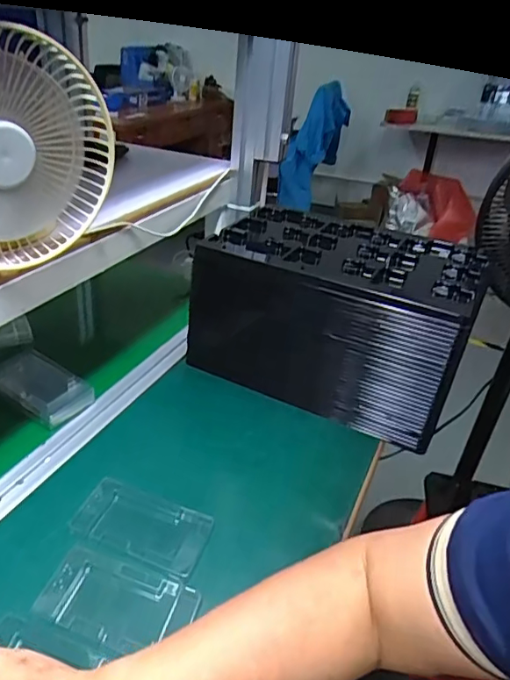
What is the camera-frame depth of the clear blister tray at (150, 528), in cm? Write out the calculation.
Opposite edges: (81, 504), (203, 550)
Real size across the line of sight ≈ 12.9 cm
Size in pixels = √((203 - 81)² + (550 - 504)²) = 130 px
Focal length ≈ 530 px
Depth = focal length · real size / size in pixels = 530 · 12.9 / 130 = 52.6 cm
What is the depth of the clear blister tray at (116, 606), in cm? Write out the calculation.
Opposite edges: (64, 556), (194, 619)
Real size across the line of sight ≈ 12.4 cm
Size in pixels = √((194 - 64)² + (619 - 556)²) = 144 px
Depth = focal length · real size / size in pixels = 530 · 12.4 / 144 = 45.6 cm
